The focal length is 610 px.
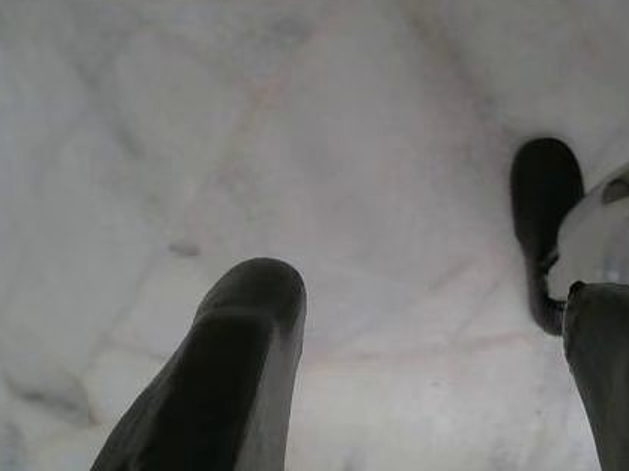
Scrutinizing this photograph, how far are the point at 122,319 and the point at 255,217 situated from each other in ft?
0.632

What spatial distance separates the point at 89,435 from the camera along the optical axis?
2.392 feet

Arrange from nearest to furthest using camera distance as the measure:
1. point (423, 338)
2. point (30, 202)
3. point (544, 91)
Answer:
point (544, 91), point (423, 338), point (30, 202)

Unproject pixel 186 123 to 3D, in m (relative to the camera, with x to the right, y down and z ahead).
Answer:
(-0.132, -0.118, 0.653)

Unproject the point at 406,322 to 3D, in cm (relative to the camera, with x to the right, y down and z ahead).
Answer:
(9.7, 9.0, 63.5)

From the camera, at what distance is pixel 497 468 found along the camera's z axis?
636 millimetres

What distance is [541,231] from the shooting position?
1.878 ft

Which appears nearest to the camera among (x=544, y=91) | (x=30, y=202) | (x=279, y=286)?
(x=279, y=286)

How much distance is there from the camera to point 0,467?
0.759 metres

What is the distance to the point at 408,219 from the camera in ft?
2.036

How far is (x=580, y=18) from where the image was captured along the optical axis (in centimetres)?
55.8

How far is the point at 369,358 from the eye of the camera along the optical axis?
649 mm

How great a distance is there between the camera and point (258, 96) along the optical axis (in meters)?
0.633

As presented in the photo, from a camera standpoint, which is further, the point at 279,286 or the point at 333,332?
the point at 333,332

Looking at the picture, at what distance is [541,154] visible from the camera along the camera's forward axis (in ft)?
1.885

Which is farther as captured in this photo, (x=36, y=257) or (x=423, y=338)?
(x=36, y=257)

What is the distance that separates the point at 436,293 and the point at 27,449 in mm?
509

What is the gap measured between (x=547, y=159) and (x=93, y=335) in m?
0.524

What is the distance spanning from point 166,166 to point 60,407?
12.13 inches

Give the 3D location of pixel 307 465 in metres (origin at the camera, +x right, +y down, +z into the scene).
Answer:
(-0.007, 0.254, 0.679)

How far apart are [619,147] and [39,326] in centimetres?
65.2

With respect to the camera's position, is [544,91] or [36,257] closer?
[544,91]

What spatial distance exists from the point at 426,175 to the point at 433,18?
0.154m
